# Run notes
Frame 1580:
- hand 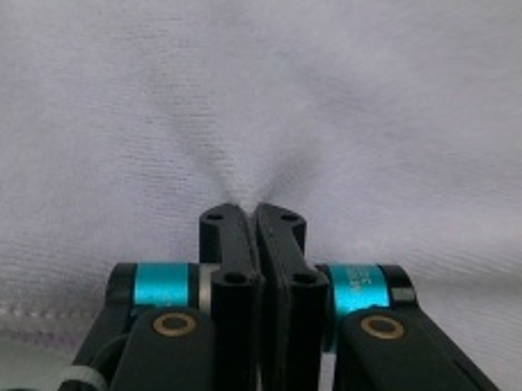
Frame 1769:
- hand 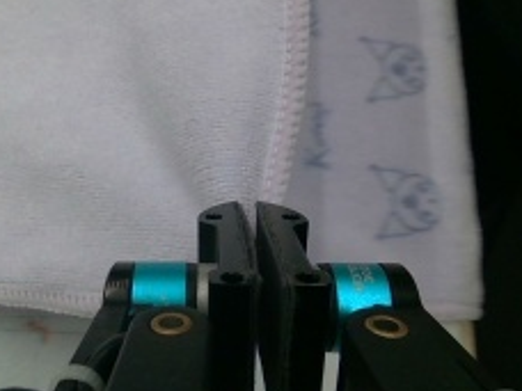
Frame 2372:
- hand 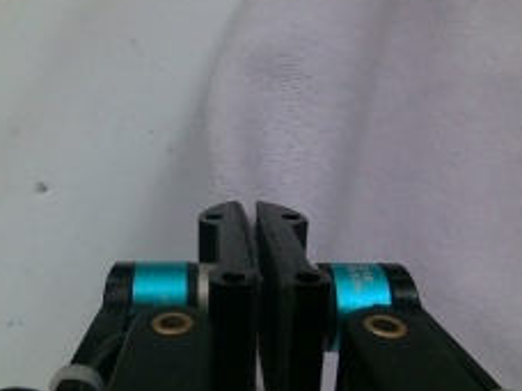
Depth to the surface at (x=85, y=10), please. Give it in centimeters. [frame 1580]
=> 10.8cm
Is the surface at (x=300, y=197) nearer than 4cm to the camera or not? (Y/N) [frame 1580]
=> N
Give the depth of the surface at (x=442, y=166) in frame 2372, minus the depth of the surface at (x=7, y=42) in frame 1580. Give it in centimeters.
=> 10.4cm
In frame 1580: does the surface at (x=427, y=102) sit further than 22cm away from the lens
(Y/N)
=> N
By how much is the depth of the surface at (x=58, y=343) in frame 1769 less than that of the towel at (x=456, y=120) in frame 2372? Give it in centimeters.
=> 5.8cm
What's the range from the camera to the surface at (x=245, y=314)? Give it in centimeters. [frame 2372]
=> 8.2cm
